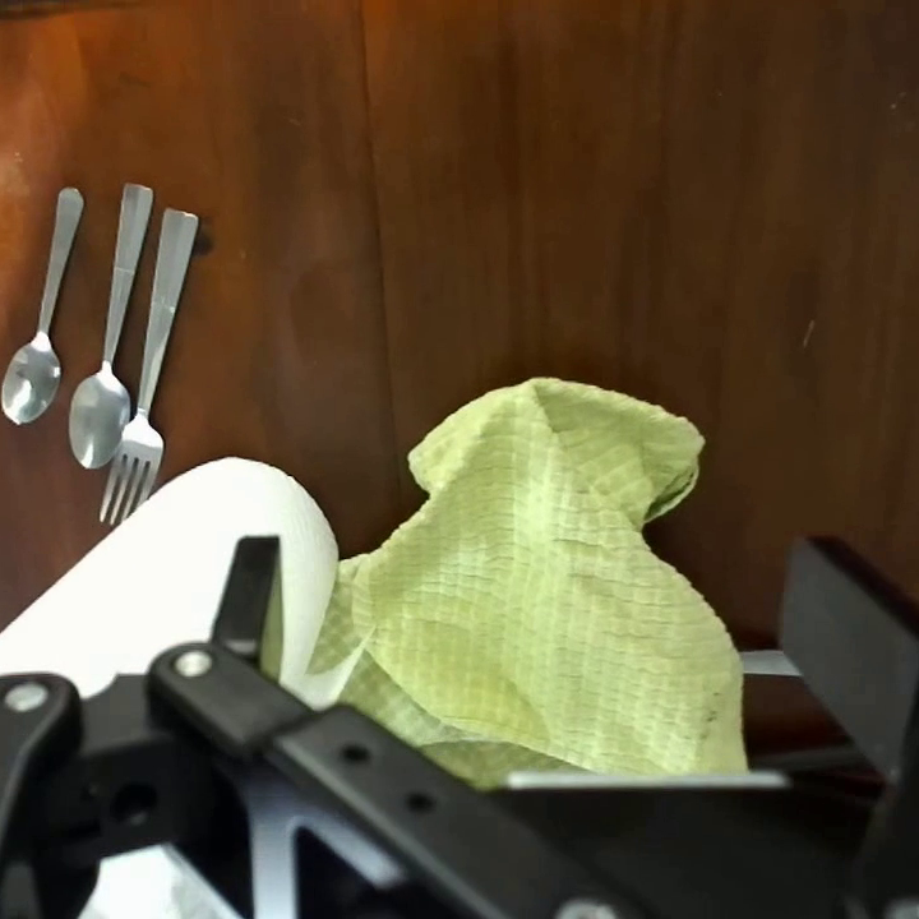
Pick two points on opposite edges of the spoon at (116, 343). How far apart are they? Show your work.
Physical span ≈ 16.0 cm
Edge pixels: (86, 467), (152, 197)
Apparent span = √((152 − 86)² + (467 − 197)²) = 278 px
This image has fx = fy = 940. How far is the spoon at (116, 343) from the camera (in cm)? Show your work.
Depth = focal length × physical span ÷ apparent span = 940 × 16.0 ÷ 278 = 54.1 cm
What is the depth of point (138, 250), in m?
0.510
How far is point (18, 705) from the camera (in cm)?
10.5
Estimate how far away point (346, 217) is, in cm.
49.2
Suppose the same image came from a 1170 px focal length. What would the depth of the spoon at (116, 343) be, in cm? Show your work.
Depth = focal length × physical span ÷ apparent span = 1170 × 16.0 ÷ 278 = 67.3 cm
